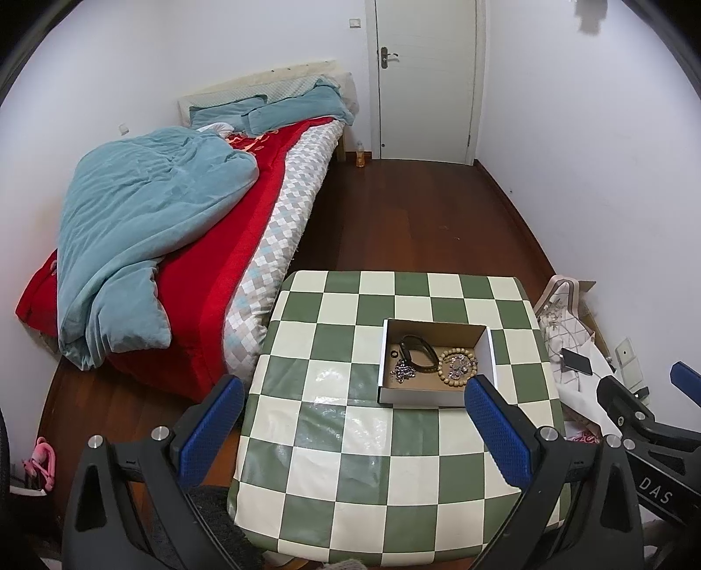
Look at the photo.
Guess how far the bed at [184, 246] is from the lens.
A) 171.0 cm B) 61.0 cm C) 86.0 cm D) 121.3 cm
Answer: B
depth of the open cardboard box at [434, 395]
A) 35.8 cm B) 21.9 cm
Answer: A
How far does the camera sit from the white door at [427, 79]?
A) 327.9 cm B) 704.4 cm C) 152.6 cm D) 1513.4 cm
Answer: C
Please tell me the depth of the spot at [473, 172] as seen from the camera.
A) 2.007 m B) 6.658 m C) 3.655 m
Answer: A
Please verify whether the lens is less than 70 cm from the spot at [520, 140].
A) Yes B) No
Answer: B
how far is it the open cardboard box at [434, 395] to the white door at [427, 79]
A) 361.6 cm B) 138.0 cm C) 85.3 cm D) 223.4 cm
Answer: D
